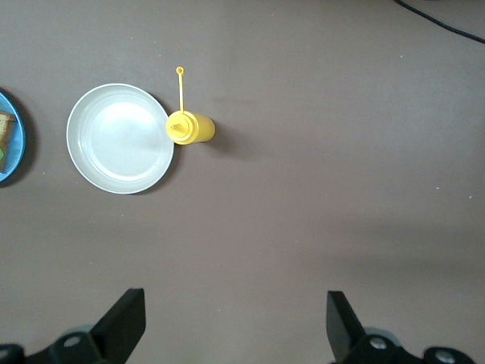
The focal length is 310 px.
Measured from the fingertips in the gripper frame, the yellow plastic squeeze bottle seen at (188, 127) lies eight centimetres to the left, eleven centimetres up and twenty-eight centimetres forward.
